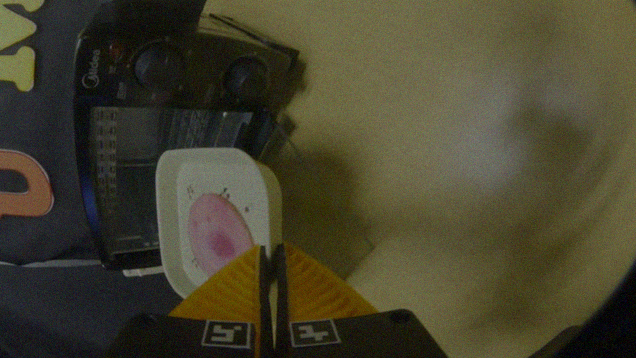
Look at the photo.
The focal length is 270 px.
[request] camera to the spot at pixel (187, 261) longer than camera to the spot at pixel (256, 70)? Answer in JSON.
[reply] {"result": true}
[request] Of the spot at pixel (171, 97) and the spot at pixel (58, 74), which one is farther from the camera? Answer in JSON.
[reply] {"result": "spot at pixel (58, 74)"}
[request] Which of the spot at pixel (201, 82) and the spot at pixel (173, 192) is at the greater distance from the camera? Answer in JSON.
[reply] {"result": "spot at pixel (173, 192)"}
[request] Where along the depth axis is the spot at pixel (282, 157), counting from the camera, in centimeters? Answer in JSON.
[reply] {"result_cm": 29.2}
